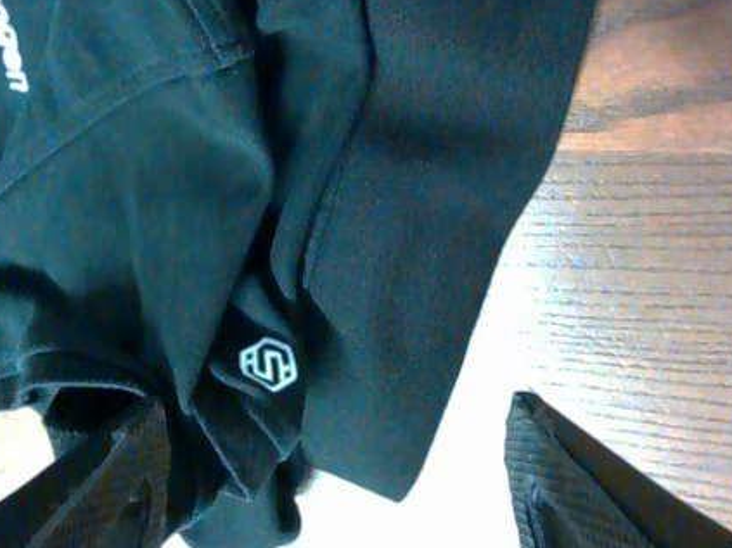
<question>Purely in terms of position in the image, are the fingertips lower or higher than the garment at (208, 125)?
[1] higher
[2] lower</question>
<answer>[2] lower</answer>
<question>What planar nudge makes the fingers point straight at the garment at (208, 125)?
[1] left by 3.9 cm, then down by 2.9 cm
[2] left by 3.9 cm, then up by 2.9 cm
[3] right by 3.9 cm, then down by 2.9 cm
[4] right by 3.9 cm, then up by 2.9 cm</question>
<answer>[2] left by 3.9 cm, then up by 2.9 cm</answer>
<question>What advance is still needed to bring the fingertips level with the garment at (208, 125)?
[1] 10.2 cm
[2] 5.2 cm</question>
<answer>[1] 10.2 cm</answer>
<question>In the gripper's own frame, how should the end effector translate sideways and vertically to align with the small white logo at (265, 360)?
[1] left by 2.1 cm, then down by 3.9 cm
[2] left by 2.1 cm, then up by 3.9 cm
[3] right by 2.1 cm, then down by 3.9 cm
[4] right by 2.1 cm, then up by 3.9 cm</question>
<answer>[1] left by 2.1 cm, then down by 3.9 cm</answer>
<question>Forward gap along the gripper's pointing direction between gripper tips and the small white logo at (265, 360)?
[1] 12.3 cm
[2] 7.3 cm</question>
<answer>[2] 7.3 cm</answer>
